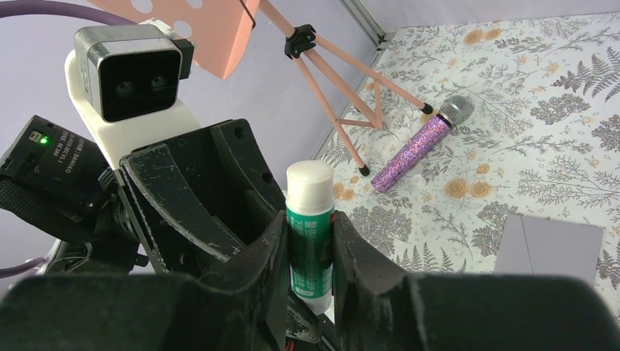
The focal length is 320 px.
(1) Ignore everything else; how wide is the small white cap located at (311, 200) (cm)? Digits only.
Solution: 1.7
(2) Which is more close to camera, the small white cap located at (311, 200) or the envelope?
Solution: small white cap
